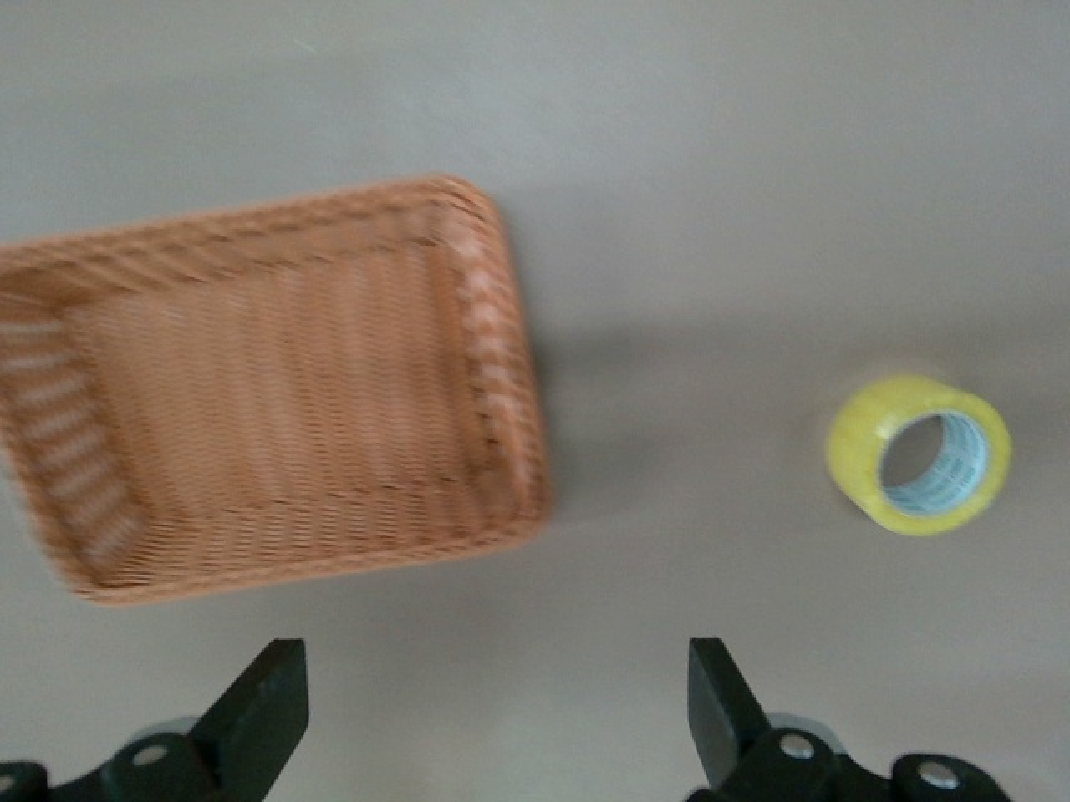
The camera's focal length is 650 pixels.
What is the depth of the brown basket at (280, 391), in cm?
42.2
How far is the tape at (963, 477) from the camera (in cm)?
46.0
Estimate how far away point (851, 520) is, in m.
0.517
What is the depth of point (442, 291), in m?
0.448
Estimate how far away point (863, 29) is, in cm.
41.5
